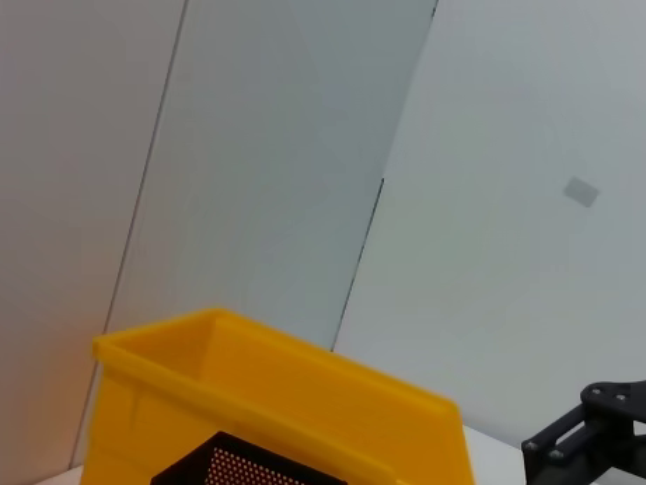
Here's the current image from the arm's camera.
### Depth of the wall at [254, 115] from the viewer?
0.631 m

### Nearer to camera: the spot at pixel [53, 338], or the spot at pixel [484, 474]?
the spot at pixel [53, 338]

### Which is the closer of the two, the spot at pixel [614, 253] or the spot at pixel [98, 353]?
the spot at pixel [98, 353]

